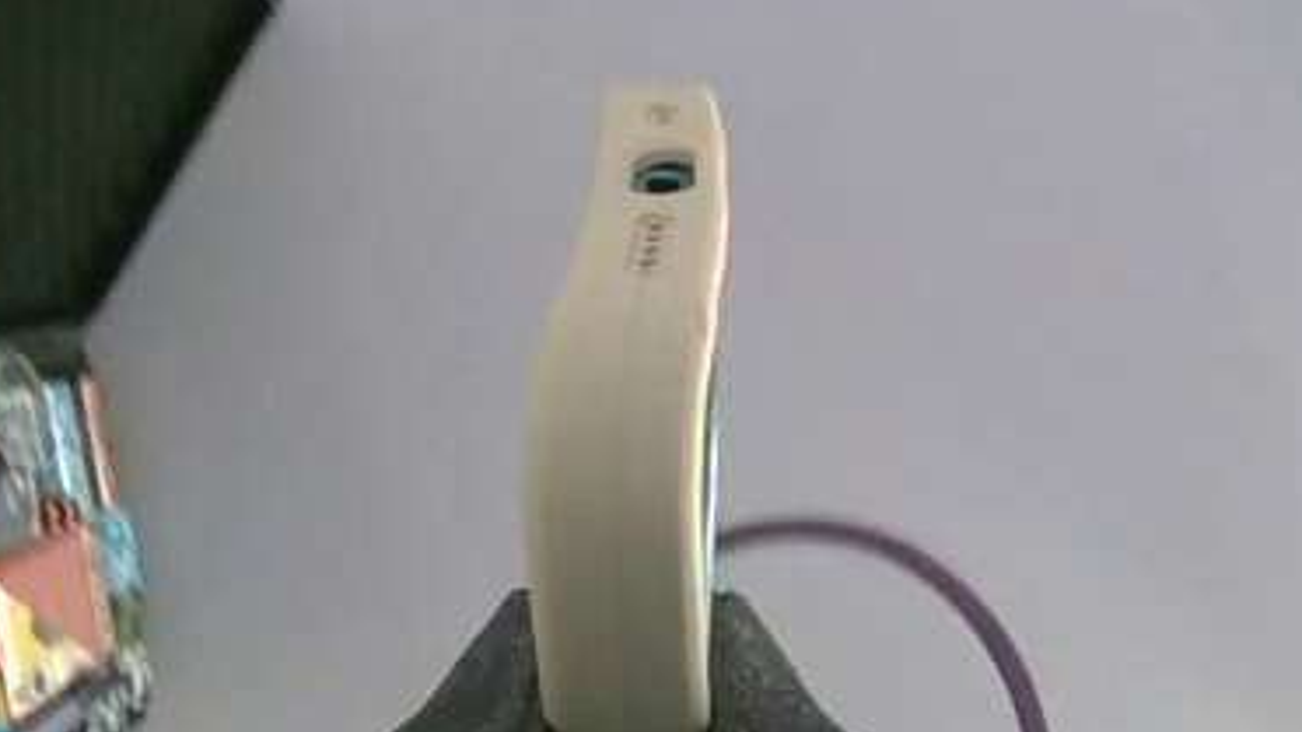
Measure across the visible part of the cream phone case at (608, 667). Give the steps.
Actual size ≈ 1.2 cm
Endpoints: (537, 667), (709, 667)
Size in pixels = 709 - 537 = 172 px
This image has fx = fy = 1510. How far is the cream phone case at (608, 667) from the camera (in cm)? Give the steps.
Depth = focal length × actual size / size in pixels = 1510 × 1.2 / 172 = 10.5 cm
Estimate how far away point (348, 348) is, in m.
0.831
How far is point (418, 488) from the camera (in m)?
0.843
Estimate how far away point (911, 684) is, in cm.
85.9
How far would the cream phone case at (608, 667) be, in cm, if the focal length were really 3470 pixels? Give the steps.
Depth = focal length × actual size / size in pixels = 3470 × 1.2 / 172 = 24.2 cm
